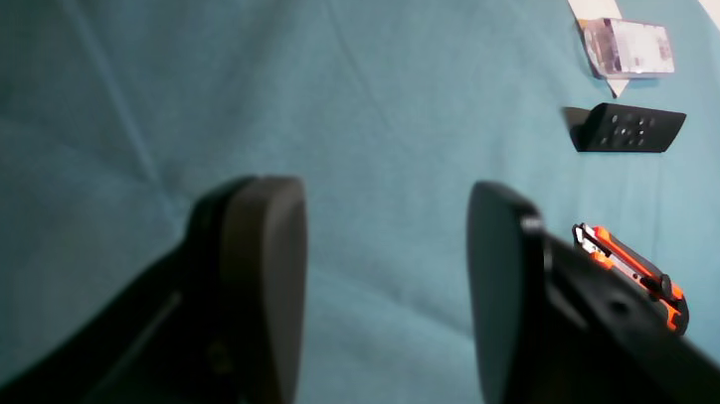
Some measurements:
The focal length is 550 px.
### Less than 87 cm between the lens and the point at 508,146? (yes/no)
Yes

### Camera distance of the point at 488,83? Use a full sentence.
The point at 488,83 lies at roughly 36.6 cm from the camera.

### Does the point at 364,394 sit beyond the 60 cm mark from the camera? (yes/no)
No

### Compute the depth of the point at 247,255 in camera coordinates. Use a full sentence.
The photo places the point at 247,255 at a depth of 8.1 cm.

